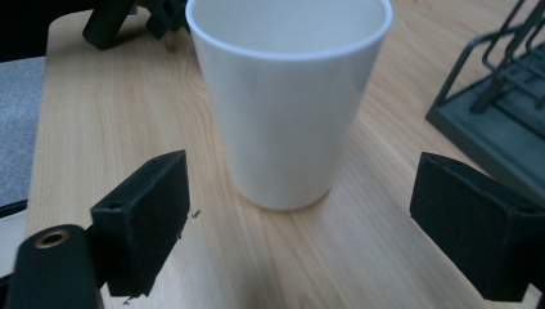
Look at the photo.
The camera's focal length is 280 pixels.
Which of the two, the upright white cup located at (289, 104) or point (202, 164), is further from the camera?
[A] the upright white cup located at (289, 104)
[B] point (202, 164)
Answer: [B] point (202, 164)
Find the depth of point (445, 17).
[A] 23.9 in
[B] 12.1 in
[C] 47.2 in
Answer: [B] 12.1 in
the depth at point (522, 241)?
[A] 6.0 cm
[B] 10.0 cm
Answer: [A] 6.0 cm
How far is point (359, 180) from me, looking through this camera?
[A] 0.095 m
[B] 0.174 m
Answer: [B] 0.174 m
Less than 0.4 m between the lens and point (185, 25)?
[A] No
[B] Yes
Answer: [B] Yes
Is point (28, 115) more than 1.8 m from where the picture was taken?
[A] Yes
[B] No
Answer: [B] No
